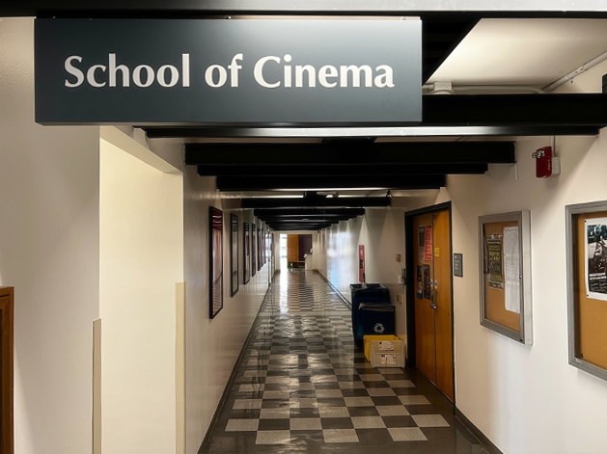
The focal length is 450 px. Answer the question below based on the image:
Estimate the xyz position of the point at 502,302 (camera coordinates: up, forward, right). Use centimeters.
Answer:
(-60, 359, 158)

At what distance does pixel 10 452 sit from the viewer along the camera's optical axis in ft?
3.92

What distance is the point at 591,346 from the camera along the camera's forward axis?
2.54 meters

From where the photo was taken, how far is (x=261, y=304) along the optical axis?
1241 cm

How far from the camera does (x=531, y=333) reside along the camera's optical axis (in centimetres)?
319

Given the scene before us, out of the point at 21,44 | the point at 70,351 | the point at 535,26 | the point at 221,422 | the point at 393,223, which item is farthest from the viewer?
the point at 393,223

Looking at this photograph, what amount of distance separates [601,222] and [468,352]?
233 cm

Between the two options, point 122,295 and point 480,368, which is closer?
point 122,295

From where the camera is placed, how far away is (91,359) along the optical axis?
1794 mm

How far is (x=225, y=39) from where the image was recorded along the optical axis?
3.58 feet

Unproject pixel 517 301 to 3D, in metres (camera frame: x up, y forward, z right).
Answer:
(-0.54, 3.32, 1.57)

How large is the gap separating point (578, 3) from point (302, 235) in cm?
3266

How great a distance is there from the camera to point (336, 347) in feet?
25.7

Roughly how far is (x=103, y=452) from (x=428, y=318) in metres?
4.04

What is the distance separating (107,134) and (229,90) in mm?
1321

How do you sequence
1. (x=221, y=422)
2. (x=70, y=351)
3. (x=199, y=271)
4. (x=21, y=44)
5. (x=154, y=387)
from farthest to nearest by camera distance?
(x=221, y=422)
(x=199, y=271)
(x=154, y=387)
(x=70, y=351)
(x=21, y=44)

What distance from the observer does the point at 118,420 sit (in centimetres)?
324

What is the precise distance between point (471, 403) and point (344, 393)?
160cm

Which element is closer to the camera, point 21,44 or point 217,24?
point 217,24

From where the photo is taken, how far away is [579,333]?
2637mm

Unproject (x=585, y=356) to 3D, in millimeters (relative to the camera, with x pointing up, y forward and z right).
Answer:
(-741, 2594, 1614)

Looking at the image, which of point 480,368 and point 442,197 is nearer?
point 480,368

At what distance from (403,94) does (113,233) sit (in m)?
2.75
